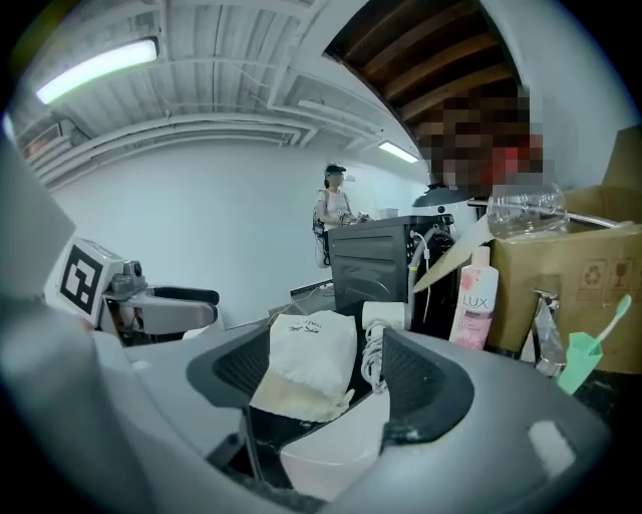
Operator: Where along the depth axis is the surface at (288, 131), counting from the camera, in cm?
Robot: 165.3 centimeters
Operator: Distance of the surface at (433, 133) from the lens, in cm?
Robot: 106.9 centimeters
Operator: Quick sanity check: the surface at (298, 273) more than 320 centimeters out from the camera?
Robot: no
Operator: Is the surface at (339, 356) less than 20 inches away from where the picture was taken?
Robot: yes
